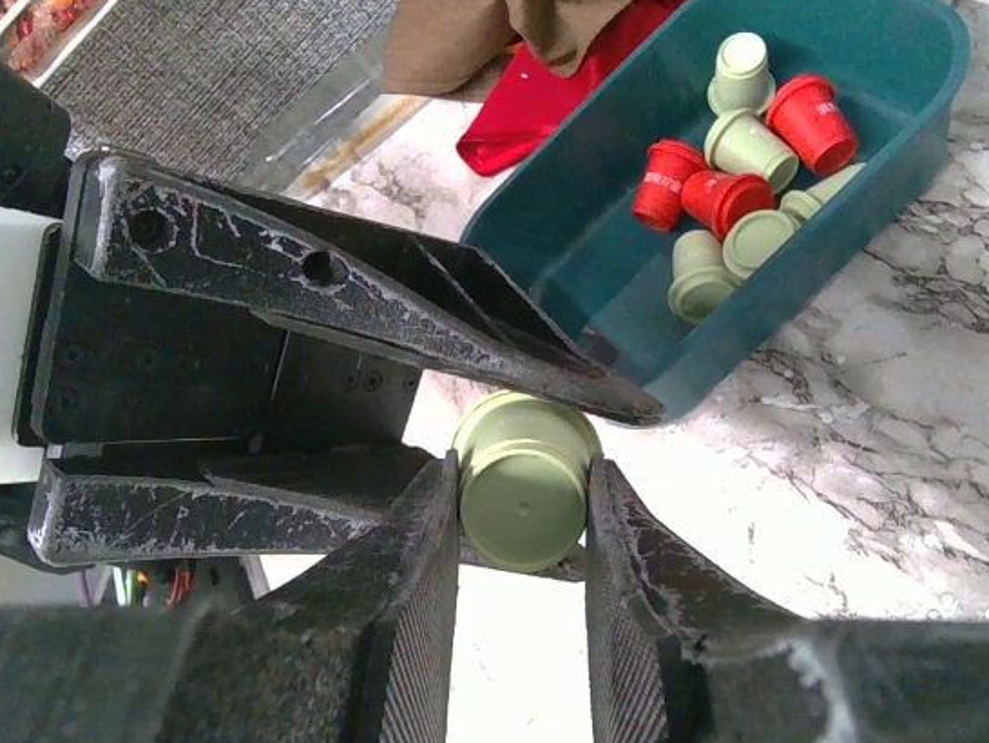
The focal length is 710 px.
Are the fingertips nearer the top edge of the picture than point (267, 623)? Yes.
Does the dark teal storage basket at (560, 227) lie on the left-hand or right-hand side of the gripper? Going by the photo, right.
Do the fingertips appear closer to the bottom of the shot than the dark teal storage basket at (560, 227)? Yes.
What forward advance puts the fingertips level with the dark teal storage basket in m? I'd say 0.264 meters.
